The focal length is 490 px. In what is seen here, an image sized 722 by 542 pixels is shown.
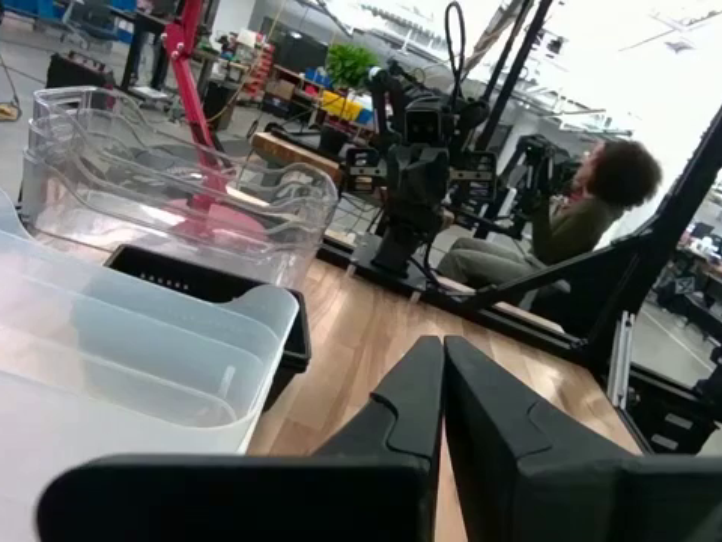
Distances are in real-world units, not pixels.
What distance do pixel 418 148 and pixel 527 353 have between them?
0.359 meters

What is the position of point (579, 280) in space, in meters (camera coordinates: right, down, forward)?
(0.360, 0.016, 0.771)

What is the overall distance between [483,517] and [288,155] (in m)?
1.918

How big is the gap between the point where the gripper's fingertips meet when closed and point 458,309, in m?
0.690

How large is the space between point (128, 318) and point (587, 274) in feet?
2.190

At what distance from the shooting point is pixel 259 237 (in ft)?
1.585

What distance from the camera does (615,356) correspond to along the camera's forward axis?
0.710 meters

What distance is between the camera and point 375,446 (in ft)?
0.197

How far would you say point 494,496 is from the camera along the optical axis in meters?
0.068

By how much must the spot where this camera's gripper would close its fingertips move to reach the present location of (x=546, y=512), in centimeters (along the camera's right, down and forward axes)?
(0.0, 0.6, -5.7)

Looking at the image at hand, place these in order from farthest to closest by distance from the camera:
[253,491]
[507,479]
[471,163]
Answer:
[471,163] → [507,479] → [253,491]

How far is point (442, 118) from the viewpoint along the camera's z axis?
25.13 inches

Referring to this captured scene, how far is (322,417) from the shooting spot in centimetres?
42.6

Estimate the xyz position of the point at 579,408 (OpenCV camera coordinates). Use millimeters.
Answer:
(295, 185, 628)

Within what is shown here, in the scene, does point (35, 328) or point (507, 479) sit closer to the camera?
point (507, 479)

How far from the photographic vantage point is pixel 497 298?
0.775m

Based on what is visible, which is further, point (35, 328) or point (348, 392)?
point (348, 392)

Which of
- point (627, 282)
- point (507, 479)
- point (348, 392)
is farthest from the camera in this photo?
point (627, 282)

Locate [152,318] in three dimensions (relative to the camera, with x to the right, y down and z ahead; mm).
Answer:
(-144, 33, 352)

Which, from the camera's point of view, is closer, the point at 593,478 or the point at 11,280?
the point at 593,478

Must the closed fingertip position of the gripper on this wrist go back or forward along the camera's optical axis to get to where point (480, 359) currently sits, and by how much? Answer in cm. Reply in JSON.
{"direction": "back", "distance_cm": 1.9}

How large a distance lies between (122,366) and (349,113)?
1967 millimetres

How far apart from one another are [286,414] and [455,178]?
0.368 metres

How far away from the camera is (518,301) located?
84.9cm

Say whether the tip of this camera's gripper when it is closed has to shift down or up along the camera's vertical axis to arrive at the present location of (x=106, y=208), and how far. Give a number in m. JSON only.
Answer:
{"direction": "up", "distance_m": 0.078}

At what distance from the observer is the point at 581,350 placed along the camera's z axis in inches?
30.60
